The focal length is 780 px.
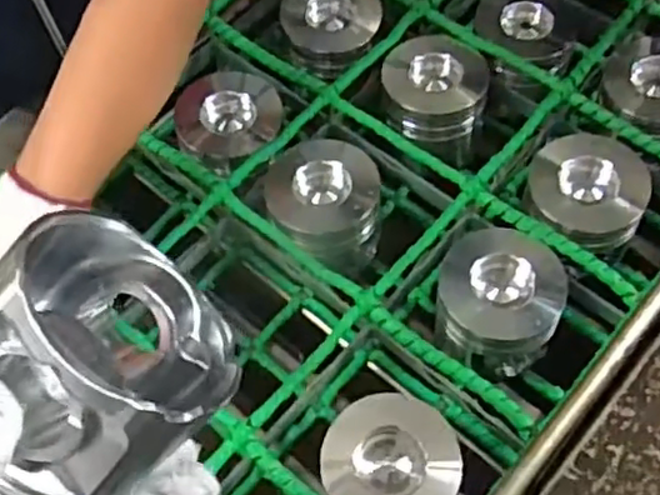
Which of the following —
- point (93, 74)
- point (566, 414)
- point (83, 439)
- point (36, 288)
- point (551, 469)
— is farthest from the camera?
point (551, 469)

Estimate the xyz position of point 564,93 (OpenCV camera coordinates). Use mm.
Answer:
(197, -130, 654)

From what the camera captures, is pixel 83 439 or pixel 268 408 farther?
pixel 268 408

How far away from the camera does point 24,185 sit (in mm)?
521

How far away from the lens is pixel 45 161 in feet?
1.700

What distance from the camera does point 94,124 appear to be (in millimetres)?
519

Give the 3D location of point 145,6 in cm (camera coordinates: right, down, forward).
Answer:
(-12.2, -15.9, 52.0)

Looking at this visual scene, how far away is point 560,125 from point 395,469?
0.344 meters

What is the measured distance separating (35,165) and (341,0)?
344 mm

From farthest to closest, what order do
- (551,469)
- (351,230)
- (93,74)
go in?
(351,230)
(551,469)
(93,74)

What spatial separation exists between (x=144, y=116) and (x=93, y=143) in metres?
0.041

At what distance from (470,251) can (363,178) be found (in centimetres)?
11.1

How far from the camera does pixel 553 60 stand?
70.9 centimetres

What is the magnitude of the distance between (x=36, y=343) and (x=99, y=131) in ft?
0.971

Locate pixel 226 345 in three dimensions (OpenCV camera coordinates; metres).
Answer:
(-0.042, 0.040, 0.318)

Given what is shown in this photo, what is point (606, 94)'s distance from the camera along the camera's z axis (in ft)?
2.263

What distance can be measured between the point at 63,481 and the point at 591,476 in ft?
1.378

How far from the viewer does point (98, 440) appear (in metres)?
0.261

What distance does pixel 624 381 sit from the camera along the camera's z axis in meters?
0.600

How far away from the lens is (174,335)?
0.314 meters

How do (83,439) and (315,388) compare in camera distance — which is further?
(315,388)

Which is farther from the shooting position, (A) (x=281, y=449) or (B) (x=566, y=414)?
(A) (x=281, y=449)

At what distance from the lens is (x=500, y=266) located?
1.933 ft
